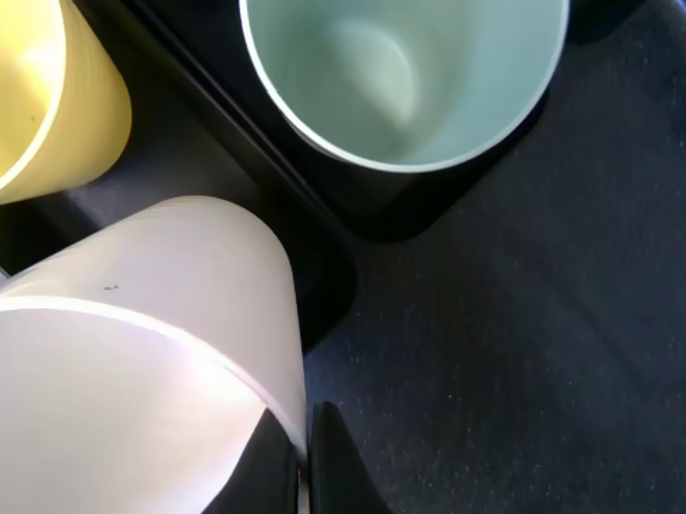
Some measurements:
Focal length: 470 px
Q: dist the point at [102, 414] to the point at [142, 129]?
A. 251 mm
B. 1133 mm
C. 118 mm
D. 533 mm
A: C.
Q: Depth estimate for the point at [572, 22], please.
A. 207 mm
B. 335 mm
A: A.
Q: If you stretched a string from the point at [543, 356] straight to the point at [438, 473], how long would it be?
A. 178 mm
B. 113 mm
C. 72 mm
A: C.
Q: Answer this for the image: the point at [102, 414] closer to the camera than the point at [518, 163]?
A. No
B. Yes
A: B.
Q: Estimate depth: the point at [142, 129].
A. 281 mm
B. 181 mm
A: B.
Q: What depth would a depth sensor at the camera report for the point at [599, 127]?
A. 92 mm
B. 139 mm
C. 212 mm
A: C.
